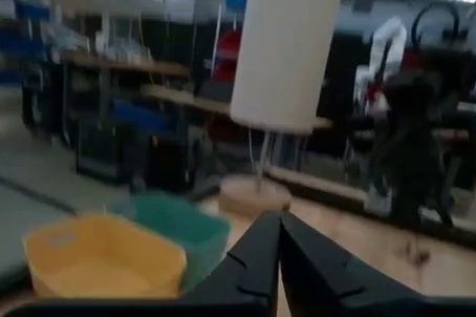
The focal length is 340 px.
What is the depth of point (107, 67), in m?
3.640
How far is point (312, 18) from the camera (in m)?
0.549
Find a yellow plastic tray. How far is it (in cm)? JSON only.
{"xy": [98, 257], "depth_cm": 41.4}
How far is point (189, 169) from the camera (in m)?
2.643
